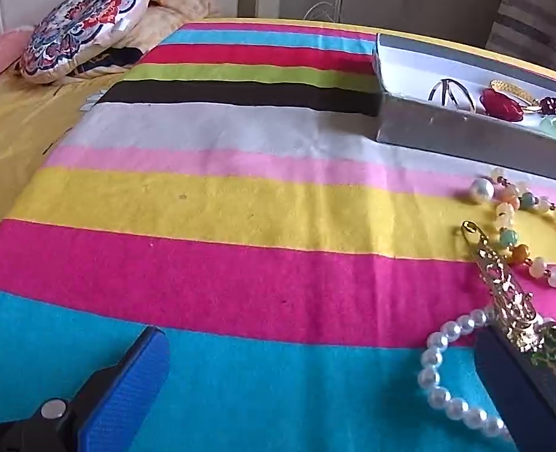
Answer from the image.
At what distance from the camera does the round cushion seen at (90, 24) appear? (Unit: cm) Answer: 61.5 centimetres
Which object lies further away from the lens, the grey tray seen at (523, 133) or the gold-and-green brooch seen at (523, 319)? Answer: the grey tray
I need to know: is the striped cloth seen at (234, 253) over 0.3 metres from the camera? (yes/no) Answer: no
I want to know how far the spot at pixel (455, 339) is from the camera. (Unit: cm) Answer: 12.1 centimetres
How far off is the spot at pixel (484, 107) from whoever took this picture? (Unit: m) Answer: 0.250 metres
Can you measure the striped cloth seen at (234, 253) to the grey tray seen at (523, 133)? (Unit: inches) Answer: 7.3 inches
